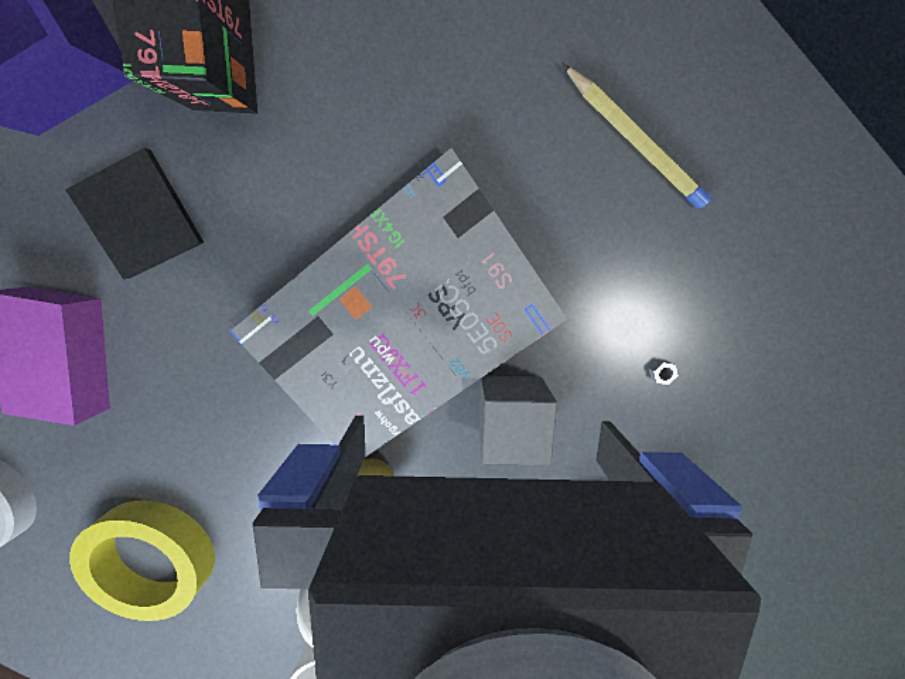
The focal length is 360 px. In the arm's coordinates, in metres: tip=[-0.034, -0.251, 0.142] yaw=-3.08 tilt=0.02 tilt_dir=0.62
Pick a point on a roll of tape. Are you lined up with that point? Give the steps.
Roll of tape: at (125, 583)
Spot straight below the gripper: (471, 353)
Offset right in the picture ≈ -0.310 m
Offset up in the picture ≈ -0.232 m
Picture right, in the arm's axes = (cos(yaw), sin(yaw)) = (cos(-3.08), sin(-3.08)) = (-0.998, -0.062)
Picture up, in the arm's axes = (-sin(yaw), cos(yaw)) = (0.062, -0.998)
Move = offset right · picture right + offset up · picture up = -0.310 · (-0.998, -0.062) + (-0.232) · (0.062, -0.998) = (0.295, 0.251) m
New position = tip + move = (-0.034, -0.251) + (0.295, 0.251) = (0.261, 0.000) m
Length of the move = √(0.295² + 0.251²) = 0.387 m
Lined up (within 0.02 m)? 0.387 ≥ 0.02, so no
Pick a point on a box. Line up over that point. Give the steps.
Box: at (190, 51)
Spot straight below the gripper: (471, 353)
Offset right in the picture ≈ -0.153 m
Offset up in the picture ≈ 0.169 m
Picture right, in the arm's axes = (cos(yaw), sin(yaw)) = (cos(-3.08), sin(-3.08)) = (-0.998, -0.062)
Picture up, in the arm's axes = (-sin(yaw), cos(yaw)) = (0.062, -0.998)
Move = offset right · picture right + offset up · picture up = -0.153 · (-0.998, -0.062) + 0.169 · (0.062, -0.998) = (0.163, -0.159) m
New position = tip + move = (-0.034, -0.251) + (0.163, -0.159) = (0.129, -0.410) m
Length of the move = √(0.163² + (-0.159)²) = 0.228 m
Lined up before the move (within 0.02 m)? 0.228 ≥ 0.02, so no
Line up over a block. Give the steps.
Block: at (516, 420)
Spot straight below the gripper: (471, 353)
Offset right in the picture ≈ 0.030 m
Offset up in the picture ≈ -0.037 m
Picture right, in the arm's axes = (cos(yaw), sin(yaw)) = (cos(-3.08), sin(-3.08)) = (-0.998, -0.062)
Picture up, in the arm's axes = (-sin(yaw), cos(yaw)) = (0.062, -0.998)
Move = offset right · picture right + offset up · picture up = 0.030 · (-0.998, -0.062) + (-0.037) · (0.062, -0.998) = (-0.032, 0.035) m
New position = tip + move = (-0.034, -0.251) + (-0.032, 0.035) = (-0.066, -0.216) m
Length of the move = √((-0.032)² + 0.035²) = 0.047 m
Lined up before the move (within 0.02 m)? 0.047 ≥ 0.02, so no
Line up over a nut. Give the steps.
Nut: at (666, 376)
Spot straight below the gripper: (471, 353)
Offset right in the picture ≈ 0.151 m
Offset up in the picture ≈ -0.018 m
Picture right, in the arm's axes = (cos(yaw), sin(yaw)) = (cos(-3.08), sin(-3.08)) = (-0.998, -0.062)
Picture up, in the arm's axes = (-sin(yaw), cos(yaw)) = (0.062, -0.998)
Move = offset right · picture right + offset up · picture up = 0.151 · (-0.998, -0.062) + (-0.018) · (0.062, -0.998) = (-0.152, 0.009) m
New position = tip + move = (-0.034, -0.251) + (-0.152, 0.009) = (-0.186, -0.242) m
Length of the move = √((-0.152)² + 0.009²) = 0.152 m
Lined up before the move (within 0.02 m)? 0.152 ≥ 0.02, so no
